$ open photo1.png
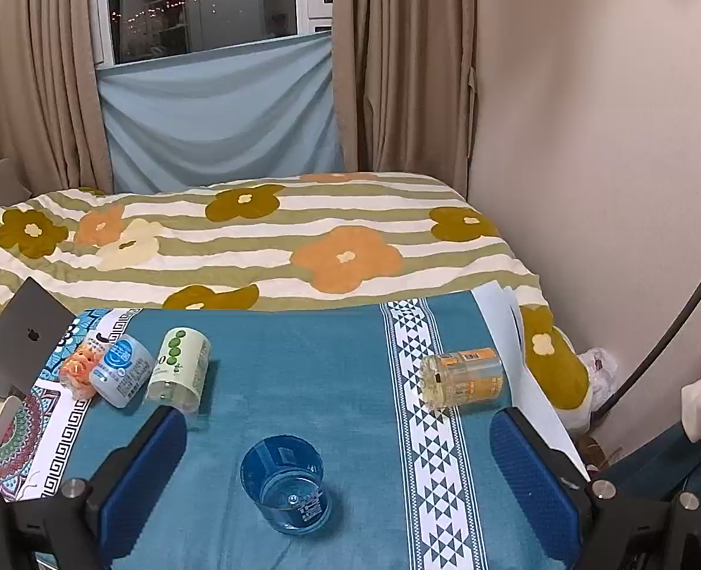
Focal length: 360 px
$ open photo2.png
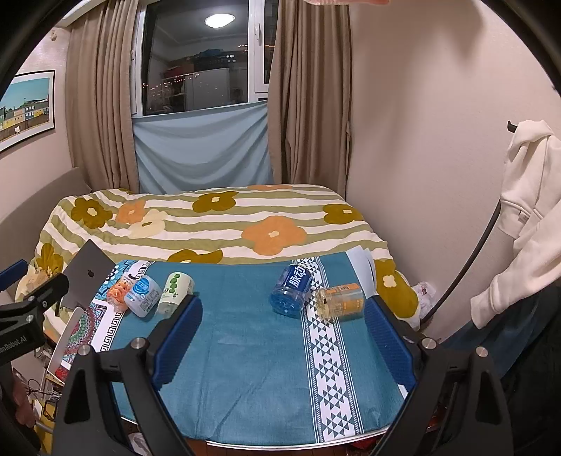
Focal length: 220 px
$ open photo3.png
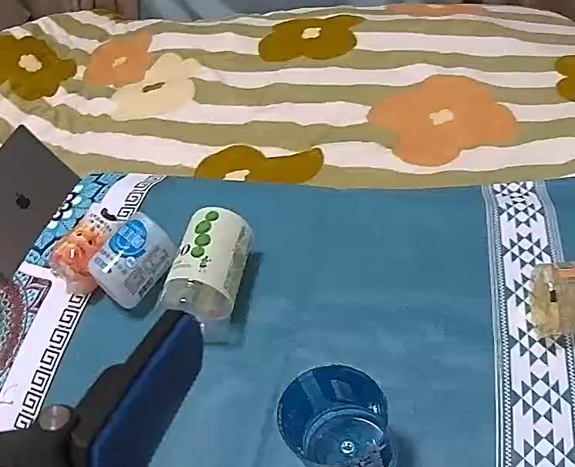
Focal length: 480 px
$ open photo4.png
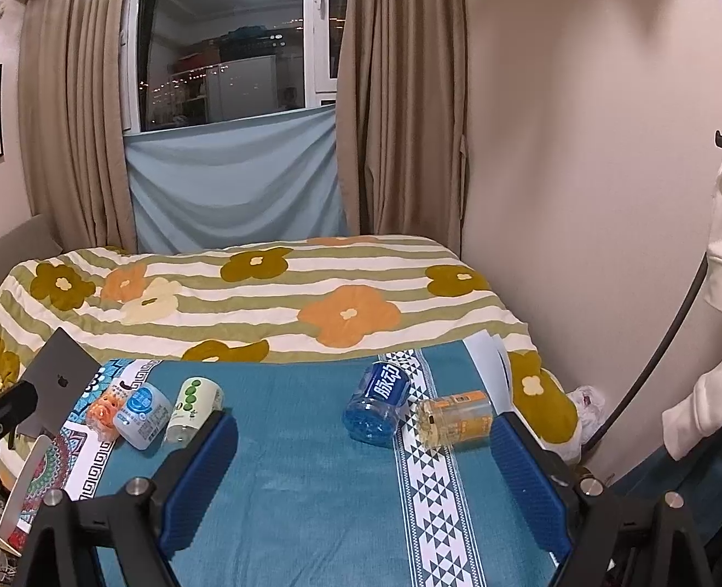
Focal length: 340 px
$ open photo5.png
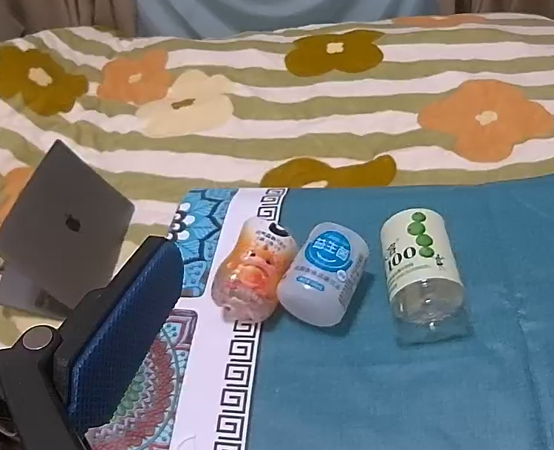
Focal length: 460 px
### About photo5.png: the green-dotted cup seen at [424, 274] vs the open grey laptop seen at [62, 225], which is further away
The open grey laptop

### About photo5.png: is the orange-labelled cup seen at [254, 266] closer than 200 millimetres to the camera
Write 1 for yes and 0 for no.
0

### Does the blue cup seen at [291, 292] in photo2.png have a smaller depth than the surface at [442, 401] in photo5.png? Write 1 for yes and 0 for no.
0

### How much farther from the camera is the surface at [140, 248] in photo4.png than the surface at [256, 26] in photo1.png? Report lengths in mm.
295 millimetres

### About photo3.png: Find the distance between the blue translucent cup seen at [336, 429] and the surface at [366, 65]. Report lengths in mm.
879 millimetres

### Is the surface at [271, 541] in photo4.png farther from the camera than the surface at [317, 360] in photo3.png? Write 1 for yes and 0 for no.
0

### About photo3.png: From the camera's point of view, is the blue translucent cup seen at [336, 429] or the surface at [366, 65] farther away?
The surface at [366, 65]

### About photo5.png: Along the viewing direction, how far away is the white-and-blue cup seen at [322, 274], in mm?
371 millimetres

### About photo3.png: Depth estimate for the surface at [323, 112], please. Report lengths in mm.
938 millimetres

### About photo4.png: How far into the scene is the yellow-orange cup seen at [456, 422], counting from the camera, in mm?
346 millimetres

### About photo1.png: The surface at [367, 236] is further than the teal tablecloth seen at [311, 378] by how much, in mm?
604 millimetres

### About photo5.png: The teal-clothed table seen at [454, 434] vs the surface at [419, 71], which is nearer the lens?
The teal-clothed table seen at [454, 434]

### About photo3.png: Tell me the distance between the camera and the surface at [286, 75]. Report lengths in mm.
1050 millimetres

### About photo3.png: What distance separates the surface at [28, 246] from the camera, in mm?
798 millimetres

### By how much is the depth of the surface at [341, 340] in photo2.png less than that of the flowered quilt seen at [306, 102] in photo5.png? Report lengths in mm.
655 millimetres

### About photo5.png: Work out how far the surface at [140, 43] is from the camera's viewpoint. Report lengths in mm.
1352 millimetres

